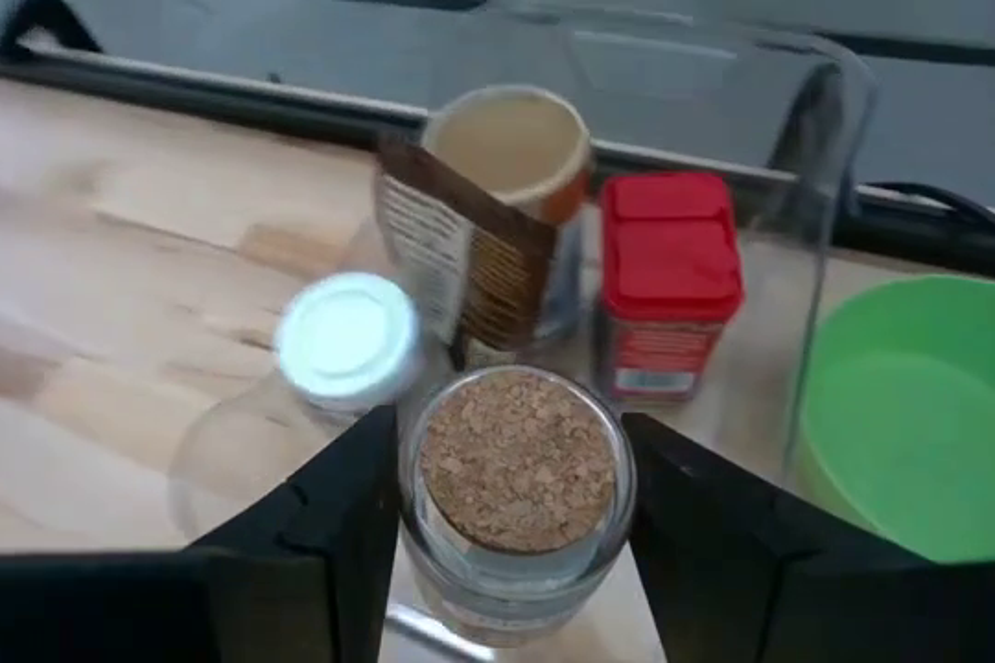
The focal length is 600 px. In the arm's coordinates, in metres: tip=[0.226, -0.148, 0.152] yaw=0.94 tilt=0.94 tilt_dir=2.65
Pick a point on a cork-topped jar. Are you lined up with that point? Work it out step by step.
Cork-topped jar: pixel (516, 483)
Where the gripper would land if it went straight down: (516, 437)
Error right in the picture ≈ 0.001 m
Error up in the picture ≈ -0.013 m
Picture right, in the arm's axes = (cos(yaw), sin(yaw)) = (cos(0.94), sin(0.94)) = (0.590, 0.808)
Picture up, in the arm's axes = (-sin(yaw), cos(yaw)) = (-0.808, 0.590)
Move = error right * picture right + error up * picture up = 0.001 * (0.590, 0.808) + (-0.013) * (-0.808, 0.590) = (0.011, -0.007) m
New position = tip + move = (0.226, -0.148) + (0.011, -0.007) = (0.237, -0.155) m
Length of the move = sqrt(0.011^2 + (-0.007)^2) = 0.013 m
Lined up (within 0.02 m)? 0.013 < 0.02, so yes
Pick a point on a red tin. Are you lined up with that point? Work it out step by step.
Red tin: pixel (667, 277)
Where the gripper would land if it went straight down: (516, 437)
Error right in the picture ≈ 0.050 m
Error up in the picture ≈ 0.089 m
Picture right, in the arm's axes = (cos(yaw), sin(yaw)) = (cos(0.94), sin(0.94)) = (0.590, 0.808)
Picture up, in the arm's axes = (-sin(yaw), cos(yaw)) = (-0.808, 0.590)
Move = error right * picture right + error up * picture up = 0.050 * (0.590, 0.808) + 0.089 * (-0.808, 0.590) = (-0.042, 0.093) m
New position = tip + move = (0.226, -0.148) + (-0.042, 0.093) = (0.184, -0.055) m
Length of the move = sqrt((-0.042)^2 + 0.093^2) = 0.102 m
Lined up (within 0.02 m)? 0.102 >= 0.02, so no
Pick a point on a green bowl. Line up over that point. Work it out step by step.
Green bowl: pixel (925, 406)
Where the gripper would land if it went straight down: (516, 437)
Error right in the picture ≈ 0.166 m
Error up in the picture ≈ 0.071 m
Picture right, in the arm's axes = (cos(yaw), sin(yaw)) = (cos(0.94), sin(0.94)) = (0.590, 0.808)
Picture up, in the arm's axes = (-sin(yaw), cos(yaw)) = (-0.808, 0.590)
Move = error right * picture right + error up * picture up = 0.166 * (0.590, 0.808) + 0.071 * (-0.808, 0.590) = (0.041, 0.176) m
New position = tip + move = (0.226, -0.148) + (0.041, 0.176) = (0.267, 0.028) m
Length of the move = sqrt(0.041^2 + 0.176^2) = 0.181 m
Lined up before moving (within 0.02 m)? 0.181 >= 0.02, so no
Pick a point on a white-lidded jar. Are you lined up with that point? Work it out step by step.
White-lidded jar: pixel (345, 341)
Where the gripper would land if it went straight down: (516, 437)
Error right in the picture ≈ -0.057 m
Error up in the picture ≈ 0.055 m
Picture right, in the arm's axes = (cos(yaw), sin(yaw)) = (cos(0.94), sin(0.94)) = (0.590, 0.808)
Picture up, in the arm's axes = (-sin(yaw), cos(yaw)) = (-0.808, 0.590)
Move = error right * picture right + error up * picture up = -0.057 * (0.590, 0.808) + 0.055 * (-0.808, 0.590) = (-0.078, -0.014) m
New position = tip + move = (0.226, -0.148) + (-0.078, -0.014) = (0.148, -0.162) m
Length of the move = sqrt((-0.078)^2 + (-0.014)^2) = 0.079 m
Lined up (within 0.02 m)? 0.079 >= 0.02, so no
